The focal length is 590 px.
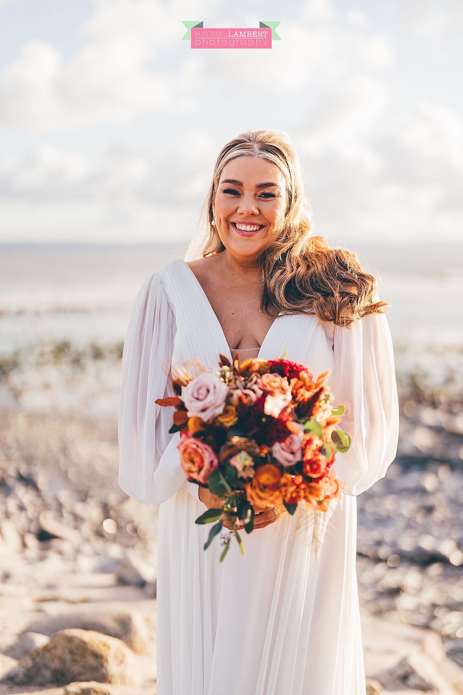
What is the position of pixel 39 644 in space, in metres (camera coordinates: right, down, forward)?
(-1.24, 1.91, 3.82)

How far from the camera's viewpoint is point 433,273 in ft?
98.1

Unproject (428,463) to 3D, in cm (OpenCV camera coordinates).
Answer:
(246, 144, 744)

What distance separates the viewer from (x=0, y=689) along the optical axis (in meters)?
3.31

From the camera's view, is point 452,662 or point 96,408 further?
point 96,408

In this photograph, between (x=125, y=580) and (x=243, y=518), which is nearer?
(x=243, y=518)

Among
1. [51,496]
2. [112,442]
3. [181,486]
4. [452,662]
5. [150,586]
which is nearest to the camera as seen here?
[181,486]

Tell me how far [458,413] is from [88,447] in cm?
584

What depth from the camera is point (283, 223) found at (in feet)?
9.23

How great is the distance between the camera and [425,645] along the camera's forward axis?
4.15 m

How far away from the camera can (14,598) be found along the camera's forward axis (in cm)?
457

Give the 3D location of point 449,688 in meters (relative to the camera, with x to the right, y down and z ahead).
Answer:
(1.33, 2.08, 3.63)

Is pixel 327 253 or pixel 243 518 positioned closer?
pixel 243 518

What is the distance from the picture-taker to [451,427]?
348 inches

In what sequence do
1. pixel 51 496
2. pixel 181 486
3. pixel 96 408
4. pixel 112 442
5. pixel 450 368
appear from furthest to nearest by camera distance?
1. pixel 450 368
2. pixel 96 408
3. pixel 112 442
4. pixel 51 496
5. pixel 181 486

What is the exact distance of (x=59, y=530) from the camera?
5855 millimetres

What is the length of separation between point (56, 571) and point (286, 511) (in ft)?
11.9

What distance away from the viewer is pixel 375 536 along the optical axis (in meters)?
5.82

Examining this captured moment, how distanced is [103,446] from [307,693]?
6.20m

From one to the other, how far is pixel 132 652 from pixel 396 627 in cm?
194

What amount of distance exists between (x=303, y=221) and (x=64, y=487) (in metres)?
5.10

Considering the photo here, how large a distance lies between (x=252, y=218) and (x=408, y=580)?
12.2 ft

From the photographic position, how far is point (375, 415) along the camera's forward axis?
2.69 meters
